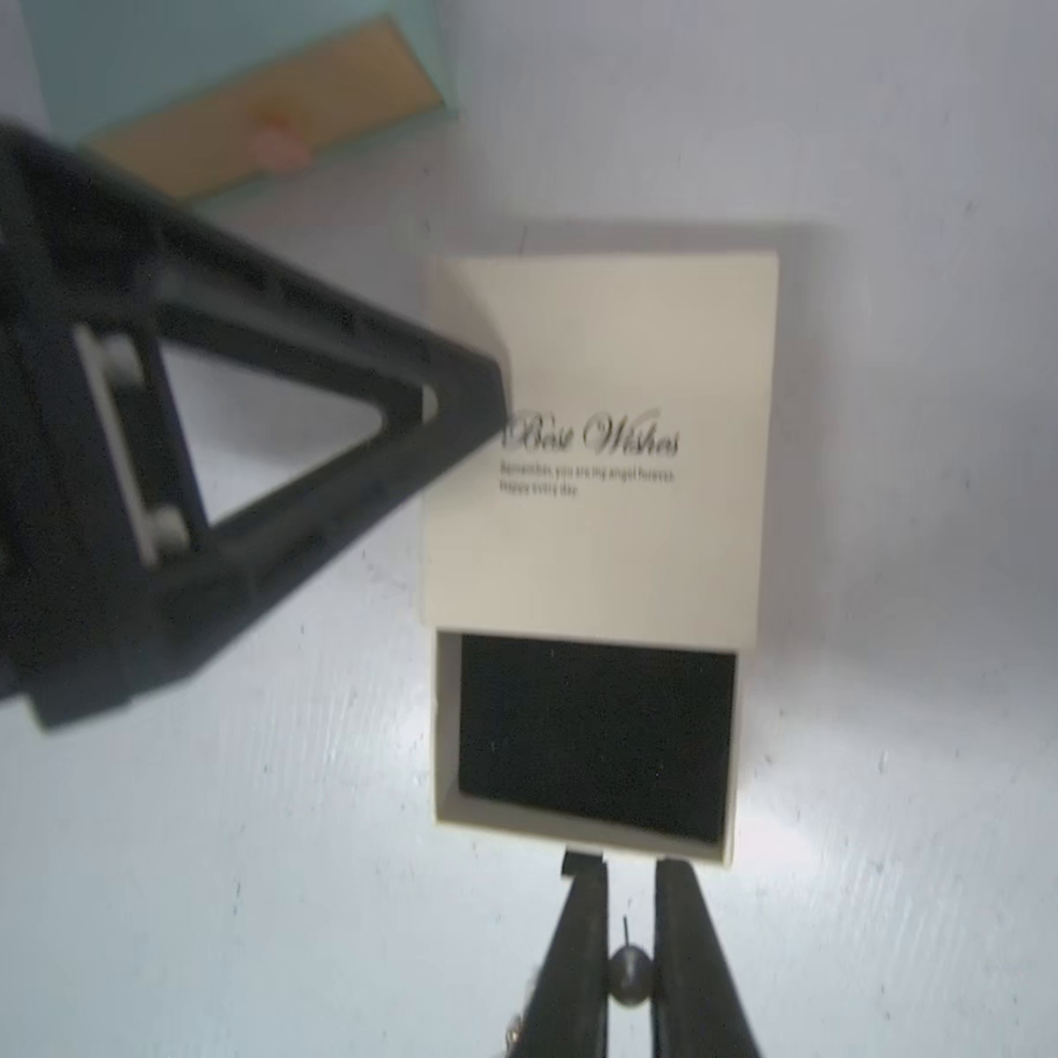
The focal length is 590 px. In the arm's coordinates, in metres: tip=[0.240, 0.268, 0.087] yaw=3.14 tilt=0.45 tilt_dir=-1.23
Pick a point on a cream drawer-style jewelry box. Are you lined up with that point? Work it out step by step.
Cream drawer-style jewelry box: at (599, 439)
Where the gripper would land: (626, 737)
Offset right in the picture ~ -0.005 m
Offset up in the picture ~ 0.069 m
Picture right, in the arm's axes = (cos(yaw), sin(yaw)) = (cos(3.14), sin(3.14)) = (-1.000, 0.002)
Picture up, in the arm's axes = (-sin(yaw), cos(yaw)) = (-0.002, -1.000)
Move = offset right * picture right + offset up * picture up = -0.005 * (-1.000, 0.002) + 0.069 * (-0.002, -1.000) = (0.005, -0.069) m
Target = tip + move = (0.240, 0.268) + (0.005, -0.069) = (0.245, 0.199) m
Length of the move = sqrt(0.005**2 + (-0.069)**2) = 0.069 m
Lined up (within 0.02 m)? 0.069 >= 0.02, so no
